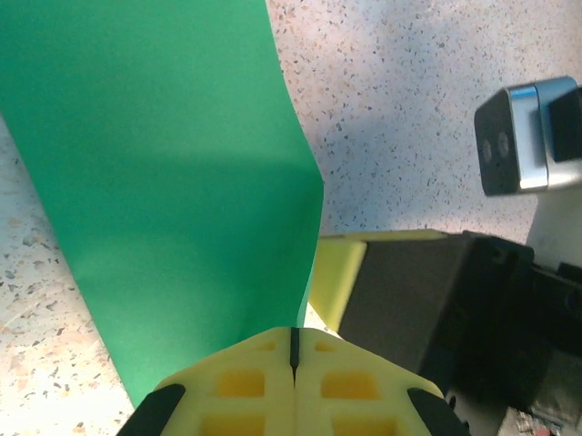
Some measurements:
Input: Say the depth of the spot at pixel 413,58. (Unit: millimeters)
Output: 229 millimetres
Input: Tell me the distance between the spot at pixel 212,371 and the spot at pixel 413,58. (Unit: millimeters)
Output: 229 millimetres
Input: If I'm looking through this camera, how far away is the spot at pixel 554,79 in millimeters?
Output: 120 millimetres
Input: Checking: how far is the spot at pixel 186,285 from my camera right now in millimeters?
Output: 142 millimetres
